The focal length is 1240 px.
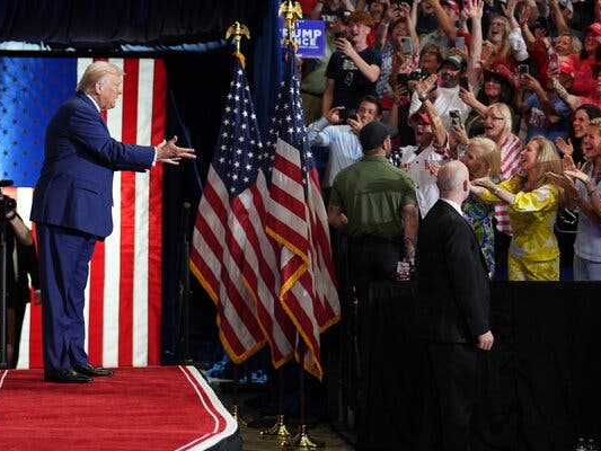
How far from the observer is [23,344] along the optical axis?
10.9 meters

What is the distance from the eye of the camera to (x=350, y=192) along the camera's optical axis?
9131 millimetres

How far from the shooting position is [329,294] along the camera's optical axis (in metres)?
9.29

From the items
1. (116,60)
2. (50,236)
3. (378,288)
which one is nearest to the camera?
(50,236)

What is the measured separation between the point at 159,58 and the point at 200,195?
1284 mm

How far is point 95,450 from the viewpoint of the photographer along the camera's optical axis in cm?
516

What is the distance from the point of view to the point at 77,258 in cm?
726

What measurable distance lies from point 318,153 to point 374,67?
971 millimetres

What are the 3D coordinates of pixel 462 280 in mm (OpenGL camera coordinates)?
(942, -317, -7179)

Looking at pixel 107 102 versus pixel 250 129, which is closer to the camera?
pixel 107 102

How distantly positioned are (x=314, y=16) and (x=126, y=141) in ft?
8.64

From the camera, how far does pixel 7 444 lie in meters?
5.24

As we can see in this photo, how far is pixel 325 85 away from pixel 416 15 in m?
1.45

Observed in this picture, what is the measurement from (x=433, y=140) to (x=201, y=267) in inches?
86.0

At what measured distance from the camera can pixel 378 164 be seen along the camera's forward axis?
9.15 meters

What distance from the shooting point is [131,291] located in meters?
11.0

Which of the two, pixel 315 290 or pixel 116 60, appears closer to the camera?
pixel 315 290

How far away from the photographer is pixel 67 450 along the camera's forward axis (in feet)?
16.9

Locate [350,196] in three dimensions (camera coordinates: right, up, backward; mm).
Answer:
(366, 212, -9131)

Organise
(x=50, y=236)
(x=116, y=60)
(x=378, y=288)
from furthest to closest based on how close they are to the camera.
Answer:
(x=116, y=60)
(x=378, y=288)
(x=50, y=236)

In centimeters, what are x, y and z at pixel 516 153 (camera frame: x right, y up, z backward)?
(175, 58, -1003)

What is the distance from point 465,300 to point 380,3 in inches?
235
